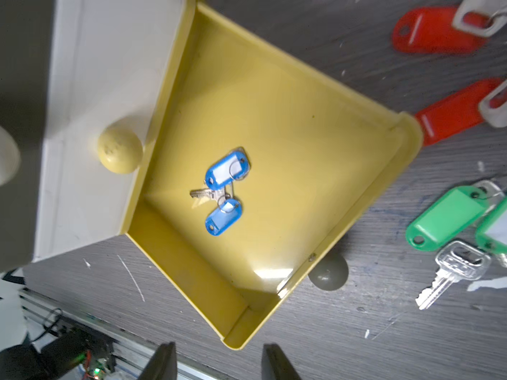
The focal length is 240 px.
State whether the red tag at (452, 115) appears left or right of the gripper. right
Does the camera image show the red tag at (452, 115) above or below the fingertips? above
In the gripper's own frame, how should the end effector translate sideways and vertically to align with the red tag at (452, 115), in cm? 14 cm to the right, 7 cm up
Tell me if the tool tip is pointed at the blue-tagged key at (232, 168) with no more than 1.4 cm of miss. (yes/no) no
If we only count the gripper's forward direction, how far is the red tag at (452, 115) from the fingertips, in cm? about 10 cm
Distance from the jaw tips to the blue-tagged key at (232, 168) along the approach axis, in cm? about 16 cm
